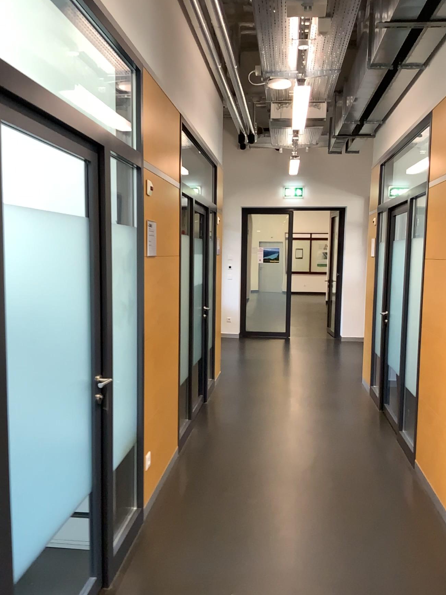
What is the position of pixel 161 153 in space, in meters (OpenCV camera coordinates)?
(-0.41, -0.95, 3.60)

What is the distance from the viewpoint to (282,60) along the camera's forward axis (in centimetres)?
468

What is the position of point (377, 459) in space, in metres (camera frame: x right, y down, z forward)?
(1.19, 1.25, 4.18)

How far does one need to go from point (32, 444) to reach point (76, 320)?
593 millimetres

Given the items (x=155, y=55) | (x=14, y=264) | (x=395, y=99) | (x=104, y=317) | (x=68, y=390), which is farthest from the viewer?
(x=395, y=99)

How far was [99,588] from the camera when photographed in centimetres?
250

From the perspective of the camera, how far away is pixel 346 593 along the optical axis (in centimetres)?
254

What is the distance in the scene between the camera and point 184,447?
4.41 m

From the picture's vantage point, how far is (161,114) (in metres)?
3.60

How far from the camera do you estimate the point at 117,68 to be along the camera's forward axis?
2.90 metres

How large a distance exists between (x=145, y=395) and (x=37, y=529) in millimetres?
1497

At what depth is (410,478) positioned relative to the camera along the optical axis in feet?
12.5

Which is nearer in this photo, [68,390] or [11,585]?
[11,585]

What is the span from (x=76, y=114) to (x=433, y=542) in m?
2.84

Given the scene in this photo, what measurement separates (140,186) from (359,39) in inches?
85.9

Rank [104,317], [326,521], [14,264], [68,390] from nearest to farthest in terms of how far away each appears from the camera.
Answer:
[14,264] < [68,390] < [104,317] < [326,521]

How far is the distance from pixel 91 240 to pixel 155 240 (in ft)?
3.68

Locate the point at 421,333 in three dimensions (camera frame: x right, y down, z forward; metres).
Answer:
(1.38, 0.25, 3.77)

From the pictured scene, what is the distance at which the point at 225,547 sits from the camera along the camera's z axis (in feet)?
9.58

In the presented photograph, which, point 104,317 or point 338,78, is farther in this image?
point 338,78

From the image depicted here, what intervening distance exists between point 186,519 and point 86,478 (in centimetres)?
101

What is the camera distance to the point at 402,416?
4705mm
